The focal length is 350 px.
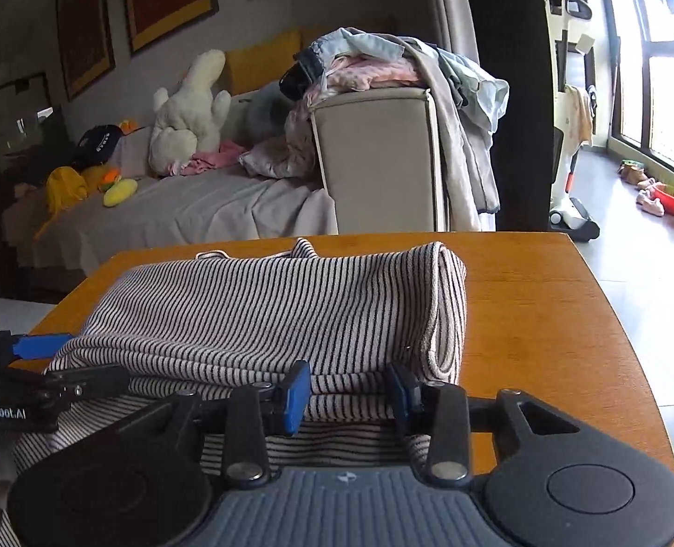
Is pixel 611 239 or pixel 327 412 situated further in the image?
pixel 611 239

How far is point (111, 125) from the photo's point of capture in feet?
5.463

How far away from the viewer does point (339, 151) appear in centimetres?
67.6

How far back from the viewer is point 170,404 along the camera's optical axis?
78 mm

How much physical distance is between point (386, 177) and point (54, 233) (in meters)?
1.577

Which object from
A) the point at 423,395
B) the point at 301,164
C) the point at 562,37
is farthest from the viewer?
the point at 562,37

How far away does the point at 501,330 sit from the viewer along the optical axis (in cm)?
20.1

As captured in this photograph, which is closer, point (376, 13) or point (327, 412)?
point (327, 412)

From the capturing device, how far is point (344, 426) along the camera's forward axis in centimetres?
13.8

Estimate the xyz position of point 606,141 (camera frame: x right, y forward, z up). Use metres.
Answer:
(2.835, 2.641, 1.440)

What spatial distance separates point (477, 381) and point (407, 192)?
55.7cm

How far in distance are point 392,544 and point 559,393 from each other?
0.523 feet

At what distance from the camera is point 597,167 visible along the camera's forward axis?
2258mm

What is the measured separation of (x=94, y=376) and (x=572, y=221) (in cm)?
165.7

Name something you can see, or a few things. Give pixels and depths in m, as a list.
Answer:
- tabletop (551,299): 0.215 m

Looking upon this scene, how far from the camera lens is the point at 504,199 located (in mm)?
1078

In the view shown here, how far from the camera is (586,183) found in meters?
1.929

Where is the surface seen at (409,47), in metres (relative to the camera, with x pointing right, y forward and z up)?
(0.147, 0.601, 0.476)
